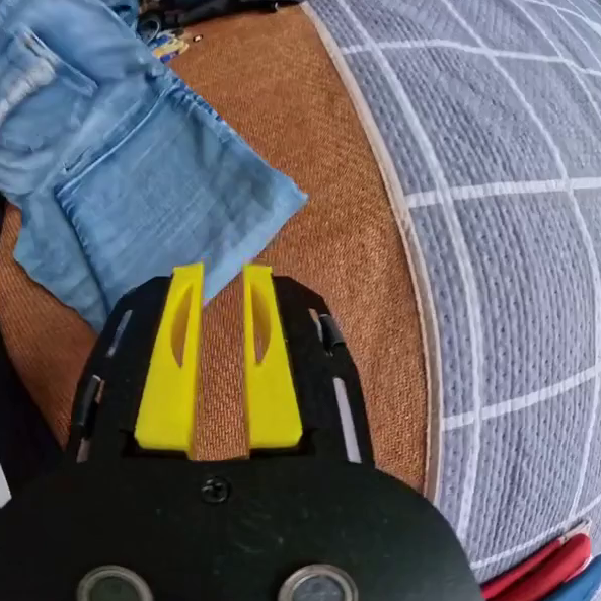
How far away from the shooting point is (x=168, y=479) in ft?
0.148

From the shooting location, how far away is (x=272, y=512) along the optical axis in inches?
1.78

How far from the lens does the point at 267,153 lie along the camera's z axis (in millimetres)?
256

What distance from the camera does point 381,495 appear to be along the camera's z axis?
51 mm

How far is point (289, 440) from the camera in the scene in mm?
64

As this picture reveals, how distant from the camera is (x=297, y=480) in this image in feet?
0.167

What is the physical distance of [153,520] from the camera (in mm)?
38
